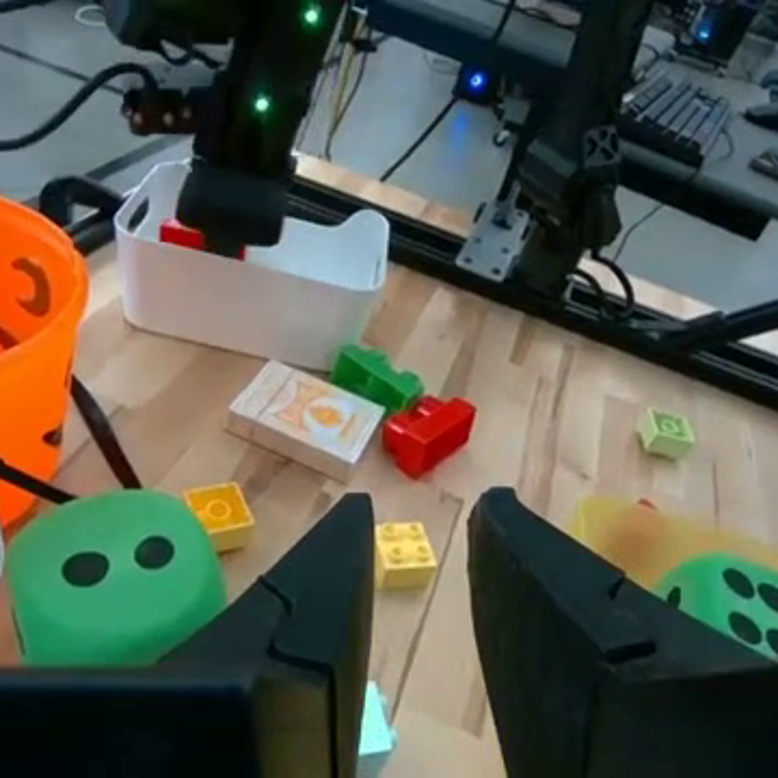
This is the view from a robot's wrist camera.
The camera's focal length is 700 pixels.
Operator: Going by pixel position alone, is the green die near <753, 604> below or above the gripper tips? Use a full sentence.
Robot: In the frame, the green die near <753, 604> is below the gripper tips.
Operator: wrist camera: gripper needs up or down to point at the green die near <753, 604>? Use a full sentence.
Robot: To point straight at the green die near <753, 604>, the robot's hand shifts in its camera picture down.
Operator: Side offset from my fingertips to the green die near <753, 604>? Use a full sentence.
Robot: Taken left-right from the claw, the green die near <753, 604> is located 18.6 centimeters right.
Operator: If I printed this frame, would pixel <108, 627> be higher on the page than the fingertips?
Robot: No.
